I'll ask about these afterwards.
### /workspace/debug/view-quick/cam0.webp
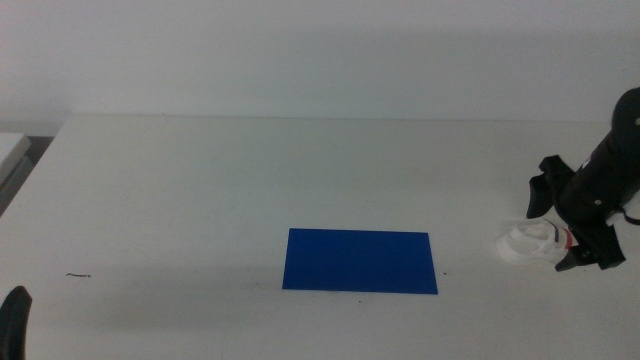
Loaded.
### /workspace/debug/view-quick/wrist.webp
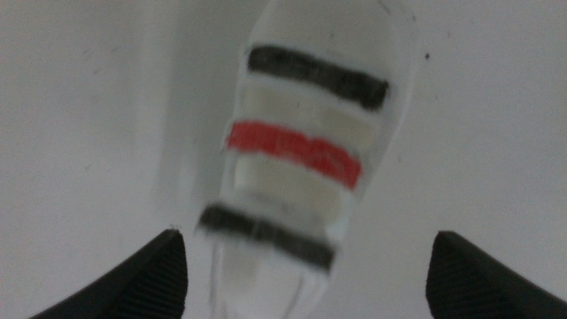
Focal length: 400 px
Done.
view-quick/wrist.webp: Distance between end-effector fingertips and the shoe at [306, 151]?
~3.6cm.
